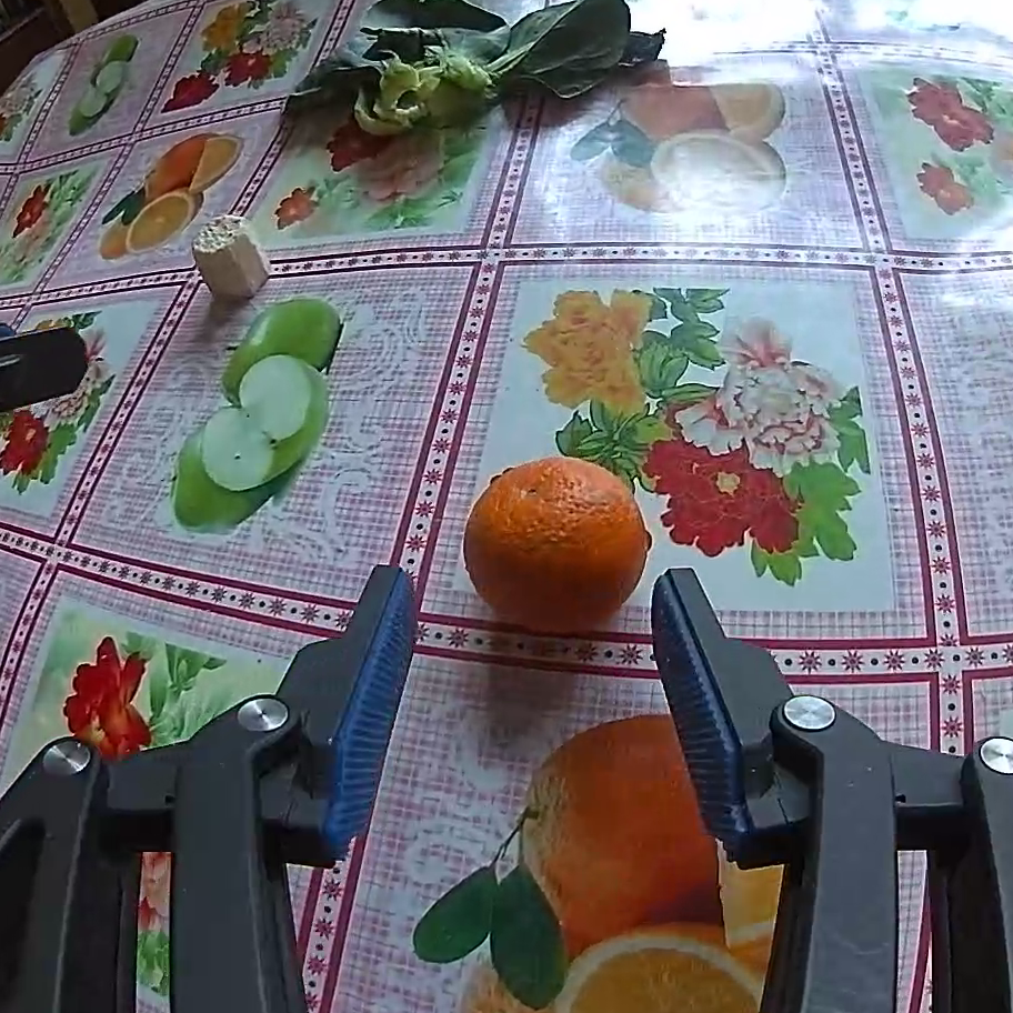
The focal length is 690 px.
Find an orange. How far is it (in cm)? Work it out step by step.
Pixel: (555, 541)
Edge pixels: (467, 521), (644, 567)
Span in pixels = √((644 - 467)² + (567 - 521)²) = 183 px
Physical span ≈ 3.6 cm
Depth = focal length · physical span / span in pixels = 690 · 3.6 / 183 = 13.6 cm
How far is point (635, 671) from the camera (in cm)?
13.3
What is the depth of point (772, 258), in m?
0.19
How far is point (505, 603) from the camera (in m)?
0.13
